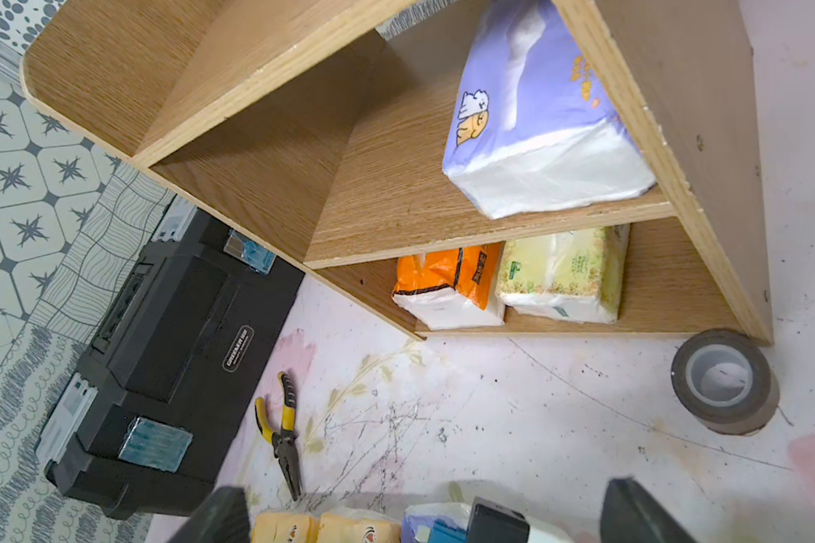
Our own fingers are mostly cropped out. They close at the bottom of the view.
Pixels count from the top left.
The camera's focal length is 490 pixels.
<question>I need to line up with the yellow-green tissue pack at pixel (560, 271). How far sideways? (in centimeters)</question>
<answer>Right: 10.7 centimeters</answer>
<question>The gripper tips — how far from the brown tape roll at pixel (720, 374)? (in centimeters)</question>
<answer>29.6 centimeters</answer>
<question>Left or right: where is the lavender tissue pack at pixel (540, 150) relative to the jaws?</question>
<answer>Right</answer>
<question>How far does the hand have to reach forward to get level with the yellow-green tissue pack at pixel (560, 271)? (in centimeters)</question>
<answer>26.7 centimeters</answer>
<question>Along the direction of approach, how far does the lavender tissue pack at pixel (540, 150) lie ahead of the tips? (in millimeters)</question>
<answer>152 millimeters</answer>
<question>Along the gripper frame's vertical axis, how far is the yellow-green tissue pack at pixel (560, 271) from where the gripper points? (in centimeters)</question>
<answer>Down: 10.9 centimeters</answer>
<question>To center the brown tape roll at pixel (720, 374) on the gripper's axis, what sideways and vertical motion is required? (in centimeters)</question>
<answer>Right: 19.2 centimeters / down: 13.1 centimeters</answer>
